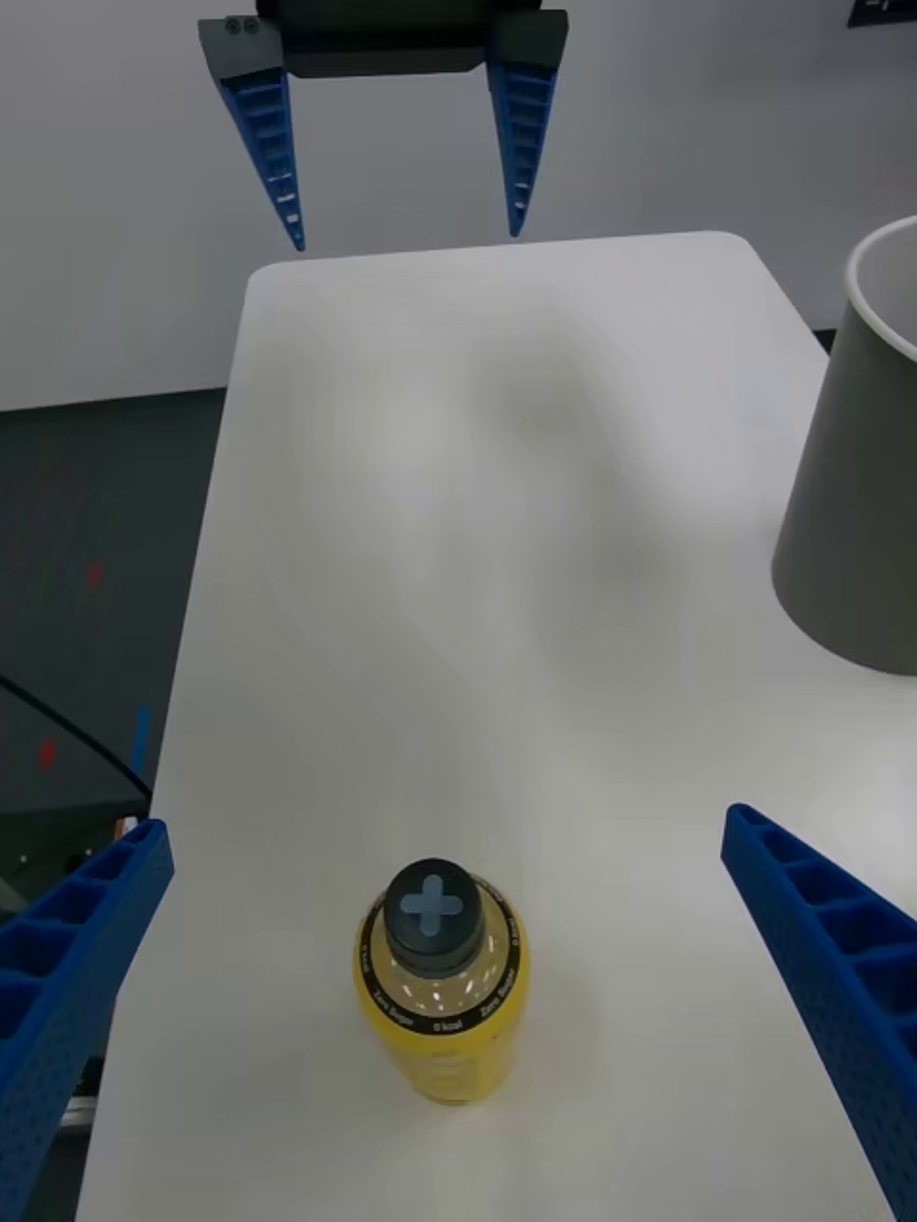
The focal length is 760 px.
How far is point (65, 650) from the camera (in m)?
1.508
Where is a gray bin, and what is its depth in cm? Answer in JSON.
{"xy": [862, 518], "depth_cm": 43.9}
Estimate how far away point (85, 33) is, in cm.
137.9
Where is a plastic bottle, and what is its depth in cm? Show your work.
Position in the image: (440, 984)
Edges: (353, 961), (523, 999)
Size in pixels = sqrt((523 - 353)^2 + (999 - 961)^2) = 174 px
True size: about 5.9 cm
Depth = focal length * true size / size in pixels = 760 * 5.9 / 174 = 25.8 cm
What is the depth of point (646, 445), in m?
0.678
